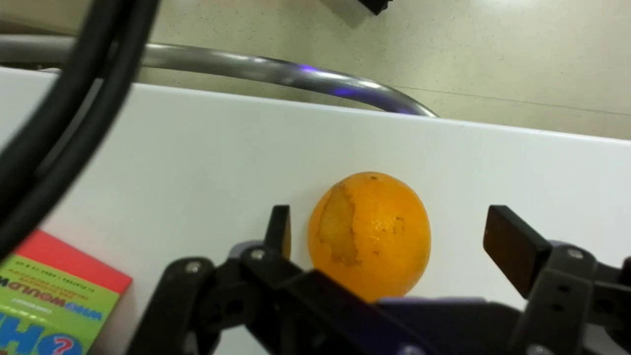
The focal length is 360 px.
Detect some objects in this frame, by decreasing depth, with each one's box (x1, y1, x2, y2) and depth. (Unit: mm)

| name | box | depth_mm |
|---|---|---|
| curved metal rail | [0, 35, 437, 117] | 330 |
| red and green box | [0, 231, 132, 355] | 243 |
| orange fruit | [308, 172, 430, 302] | 214 |

